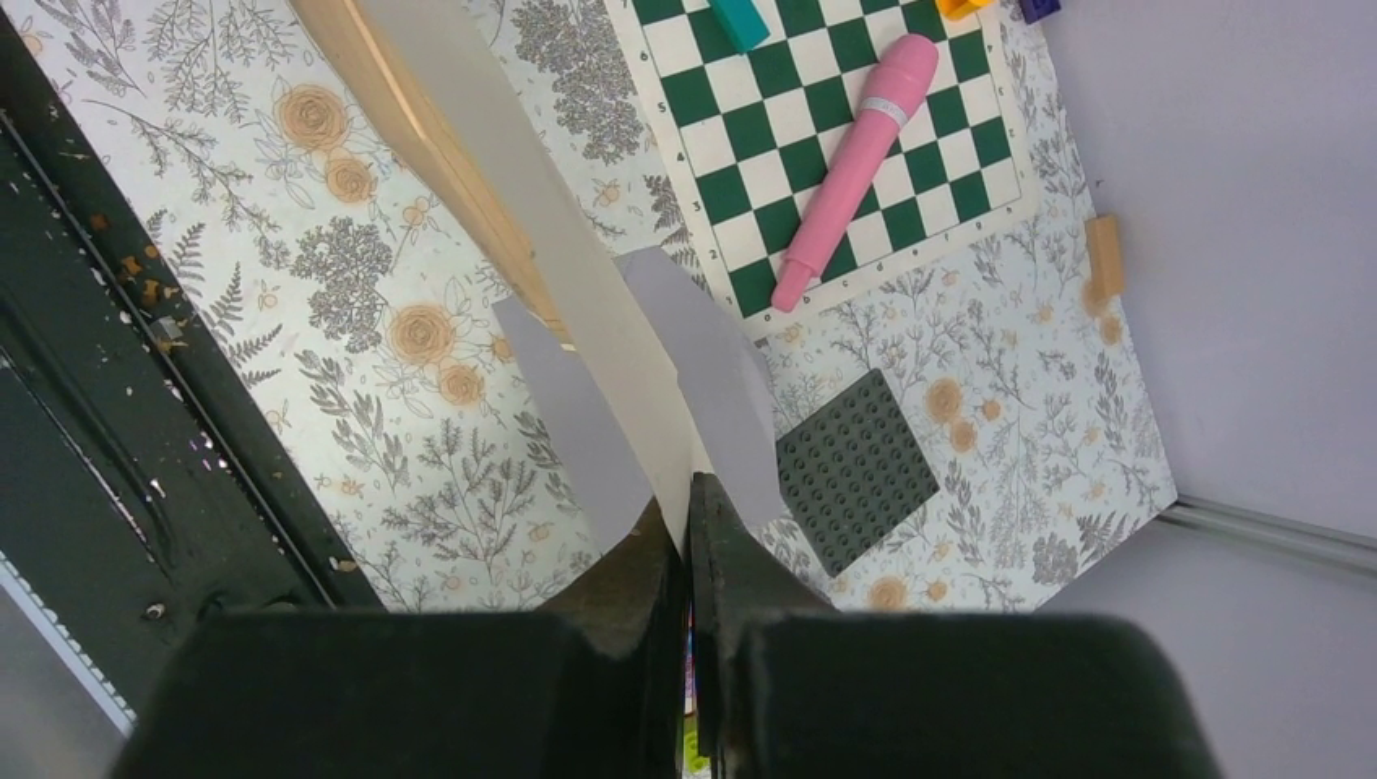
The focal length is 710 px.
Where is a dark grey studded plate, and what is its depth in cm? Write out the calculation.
Position in the image: (858, 482)
Opposite edges: (794, 516), (910, 431)
Size in the image = sqrt((910 - 794)**2 + (516 - 431)**2) = 144 px
Actual size ~ 12.7 cm
Depth = focal length * actual size / size in the image = 710 * 12.7 / 144 = 62.6 cm
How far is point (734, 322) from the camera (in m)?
0.536
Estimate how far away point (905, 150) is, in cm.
58.3
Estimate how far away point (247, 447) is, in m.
0.449
